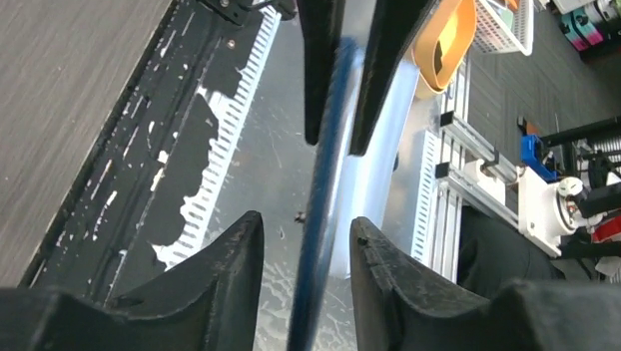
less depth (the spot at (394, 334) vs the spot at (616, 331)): the spot at (616, 331)
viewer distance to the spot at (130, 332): 1.9in
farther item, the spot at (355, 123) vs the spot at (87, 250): the spot at (87, 250)
